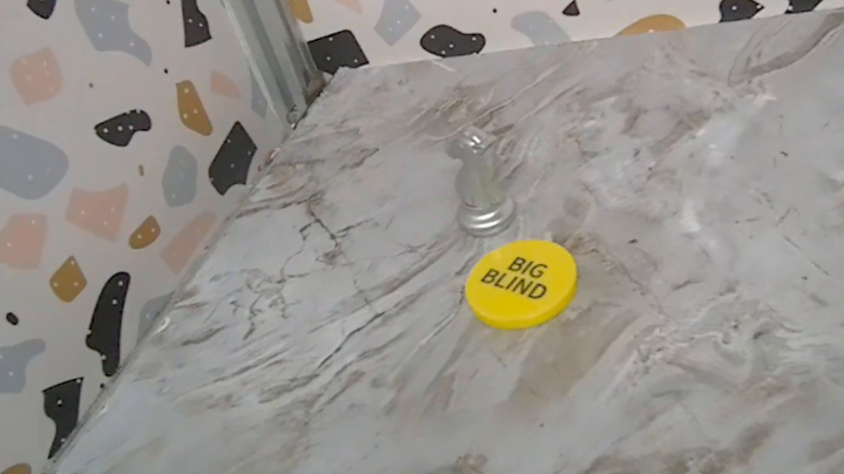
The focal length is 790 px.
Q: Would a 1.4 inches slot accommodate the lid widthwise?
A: no
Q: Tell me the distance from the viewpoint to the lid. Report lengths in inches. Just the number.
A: 13.7
